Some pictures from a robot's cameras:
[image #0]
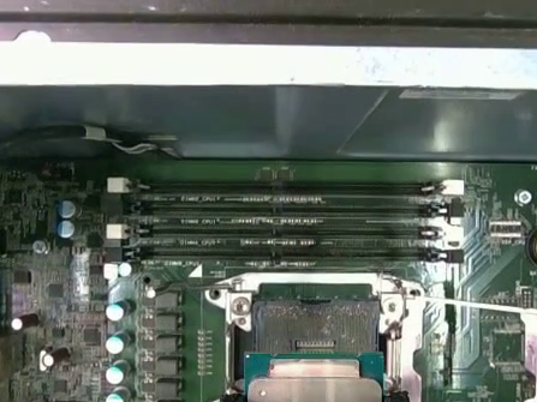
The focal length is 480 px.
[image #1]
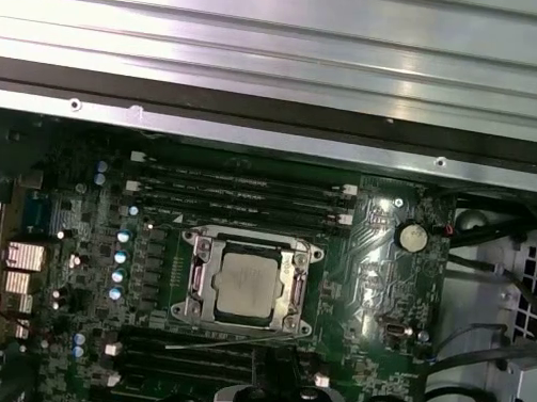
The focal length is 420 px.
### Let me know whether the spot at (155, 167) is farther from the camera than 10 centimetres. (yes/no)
yes

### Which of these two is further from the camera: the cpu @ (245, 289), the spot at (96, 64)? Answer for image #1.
the cpu @ (245, 289)

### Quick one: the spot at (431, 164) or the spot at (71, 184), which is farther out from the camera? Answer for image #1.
the spot at (71, 184)

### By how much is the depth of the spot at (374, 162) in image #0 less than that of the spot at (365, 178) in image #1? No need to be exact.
9 centimetres

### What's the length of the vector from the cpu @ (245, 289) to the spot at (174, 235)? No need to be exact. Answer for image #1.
~6 centimetres

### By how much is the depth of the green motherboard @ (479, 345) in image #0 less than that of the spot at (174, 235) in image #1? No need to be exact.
8 centimetres

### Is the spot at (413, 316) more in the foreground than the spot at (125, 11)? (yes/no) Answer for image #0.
no

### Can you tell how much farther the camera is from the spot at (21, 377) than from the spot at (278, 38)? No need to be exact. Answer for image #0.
~15 centimetres

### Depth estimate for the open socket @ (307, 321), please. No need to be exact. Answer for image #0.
~22 centimetres

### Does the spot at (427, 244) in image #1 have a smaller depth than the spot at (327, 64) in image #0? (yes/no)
no

